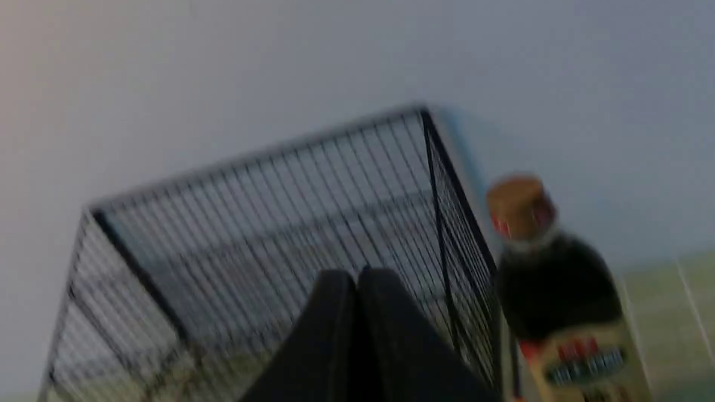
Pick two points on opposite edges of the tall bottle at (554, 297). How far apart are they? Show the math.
Actual span ≈ 6.7 cm
Endpoints: (502, 317), (613, 277)
Span in the image = √((613 − 502)² + (317 − 277)²) = 118 px
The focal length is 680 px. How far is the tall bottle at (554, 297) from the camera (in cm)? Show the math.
Depth = focal length × actual span / span in the image = 680 × 6.7 / 118 = 38.6 cm
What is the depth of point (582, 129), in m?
0.57
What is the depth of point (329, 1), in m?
0.55
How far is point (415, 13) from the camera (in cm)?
54.5
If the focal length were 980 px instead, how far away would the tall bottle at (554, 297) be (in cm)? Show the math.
Depth = focal length × actual span / span in the image = 980 × 6.7 / 118 = 55.6 cm
